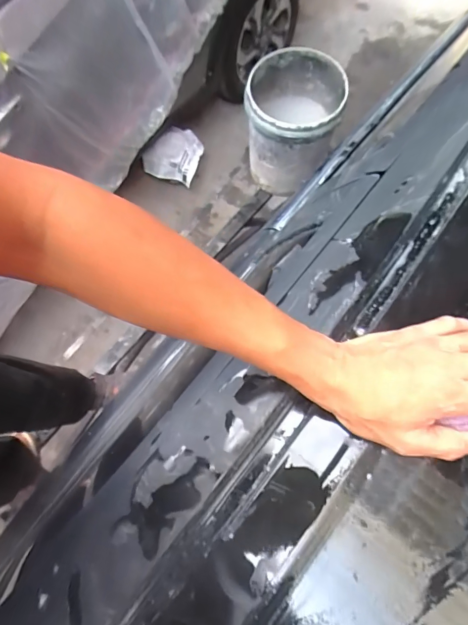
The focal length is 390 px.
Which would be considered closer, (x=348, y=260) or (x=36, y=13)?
(x=348, y=260)

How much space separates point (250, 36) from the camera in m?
1.820

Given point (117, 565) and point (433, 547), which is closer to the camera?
point (433, 547)

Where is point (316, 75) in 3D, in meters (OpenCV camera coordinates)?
(0.251, -0.719, 1.187)

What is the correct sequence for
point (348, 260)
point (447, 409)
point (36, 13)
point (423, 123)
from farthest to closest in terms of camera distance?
point (36, 13) > point (423, 123) > point (348, 260) > point (447, 409)

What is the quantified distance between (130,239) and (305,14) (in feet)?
8.436

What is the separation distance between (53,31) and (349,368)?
1.325 meters

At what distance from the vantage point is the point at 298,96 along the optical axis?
1.283 metres

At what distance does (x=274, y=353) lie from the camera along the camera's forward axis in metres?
0.303

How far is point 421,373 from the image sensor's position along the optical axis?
0.289m

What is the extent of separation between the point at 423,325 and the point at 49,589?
1.306 ft

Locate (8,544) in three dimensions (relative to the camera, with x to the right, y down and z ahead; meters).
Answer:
(-0.393, 0.403, 0.683)

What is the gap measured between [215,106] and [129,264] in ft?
6.835

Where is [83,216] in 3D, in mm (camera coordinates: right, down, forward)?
(-98, -63, 255)

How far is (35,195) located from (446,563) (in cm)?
38.5

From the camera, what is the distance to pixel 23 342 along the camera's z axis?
1.809 m

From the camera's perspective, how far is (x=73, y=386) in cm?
107.1

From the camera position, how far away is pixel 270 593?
0.299m

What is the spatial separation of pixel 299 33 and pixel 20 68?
6.246 feet

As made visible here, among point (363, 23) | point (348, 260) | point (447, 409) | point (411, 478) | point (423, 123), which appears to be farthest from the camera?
point (363, 23)

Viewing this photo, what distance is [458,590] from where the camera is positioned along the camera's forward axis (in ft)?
0.936

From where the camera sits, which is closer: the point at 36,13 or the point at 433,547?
the point at 433,547

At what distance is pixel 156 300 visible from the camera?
0.280 m
